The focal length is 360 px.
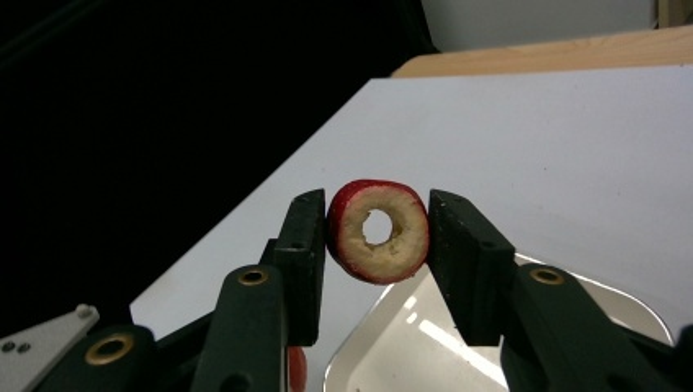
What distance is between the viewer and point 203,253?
1.578 feet

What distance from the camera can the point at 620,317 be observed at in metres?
0.185

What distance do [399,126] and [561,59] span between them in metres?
0.196

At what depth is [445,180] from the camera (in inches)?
13.30

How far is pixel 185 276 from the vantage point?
46.4cm

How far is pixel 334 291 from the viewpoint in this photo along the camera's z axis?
310 millimetres

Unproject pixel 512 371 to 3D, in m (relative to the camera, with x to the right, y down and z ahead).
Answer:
(0.032, 0.034, 0.067)

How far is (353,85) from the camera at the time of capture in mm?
1489

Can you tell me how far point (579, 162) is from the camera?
0.272 metres

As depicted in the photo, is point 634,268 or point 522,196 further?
point 522,196

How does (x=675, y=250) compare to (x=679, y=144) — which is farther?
(x=679, y=144)

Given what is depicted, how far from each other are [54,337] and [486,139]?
34.9cm

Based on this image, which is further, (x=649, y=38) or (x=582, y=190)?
(x=649, y=38)

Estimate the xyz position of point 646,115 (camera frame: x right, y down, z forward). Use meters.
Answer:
(0.231, -0.062, 0.271)

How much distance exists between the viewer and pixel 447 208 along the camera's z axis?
3.41 inches

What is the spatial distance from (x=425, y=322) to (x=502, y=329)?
0.600ft

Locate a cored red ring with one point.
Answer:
(378,231)

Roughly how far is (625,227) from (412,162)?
201mm
